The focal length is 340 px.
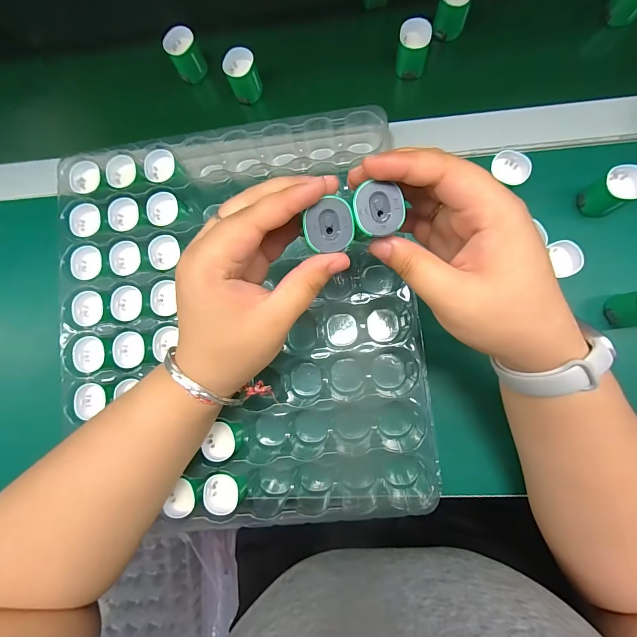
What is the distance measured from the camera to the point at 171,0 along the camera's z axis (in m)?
1.17

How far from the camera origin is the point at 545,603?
201mm

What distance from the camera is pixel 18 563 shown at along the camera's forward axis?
0.651 feet

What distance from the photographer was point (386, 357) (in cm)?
30.5

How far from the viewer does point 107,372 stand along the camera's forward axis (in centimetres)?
28.6

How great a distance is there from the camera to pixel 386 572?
8.79 inches

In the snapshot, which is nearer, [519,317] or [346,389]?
[519,317]

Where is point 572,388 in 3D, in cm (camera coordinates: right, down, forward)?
(14.0, 3.9, 18.9)

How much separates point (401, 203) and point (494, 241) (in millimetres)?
50

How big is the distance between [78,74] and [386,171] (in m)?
1.44

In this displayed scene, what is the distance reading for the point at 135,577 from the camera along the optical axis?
23.38 inches

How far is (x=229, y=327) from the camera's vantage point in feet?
0.60

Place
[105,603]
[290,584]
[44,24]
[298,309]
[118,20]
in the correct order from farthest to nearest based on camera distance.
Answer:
[118,20] > [44,24] > [105,603] > [290,584] > [298,309]

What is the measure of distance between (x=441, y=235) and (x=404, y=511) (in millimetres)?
194

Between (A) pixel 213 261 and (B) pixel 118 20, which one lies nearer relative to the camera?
(A) pixel 213 261

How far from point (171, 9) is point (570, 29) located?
1.36 m

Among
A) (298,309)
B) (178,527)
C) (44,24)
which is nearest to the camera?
(298,309)

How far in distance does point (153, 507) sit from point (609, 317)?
0.39 m

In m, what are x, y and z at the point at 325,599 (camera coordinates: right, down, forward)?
(0.004, 0.173, 0.211)

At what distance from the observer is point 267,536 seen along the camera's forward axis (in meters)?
0.43

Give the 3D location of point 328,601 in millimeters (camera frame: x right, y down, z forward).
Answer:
(6, 173, 209)

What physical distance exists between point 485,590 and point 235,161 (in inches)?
14.88

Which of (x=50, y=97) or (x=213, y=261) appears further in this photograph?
(x=50, y=97)
